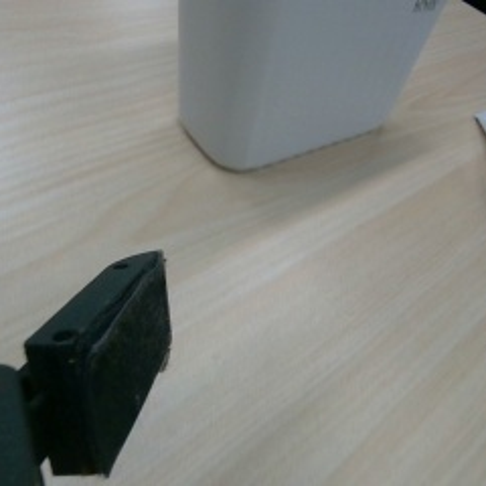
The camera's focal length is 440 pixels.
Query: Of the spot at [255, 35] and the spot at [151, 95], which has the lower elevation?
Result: the spot at [151, 95]
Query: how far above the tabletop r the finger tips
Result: 85 mm
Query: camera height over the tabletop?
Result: 172 mm
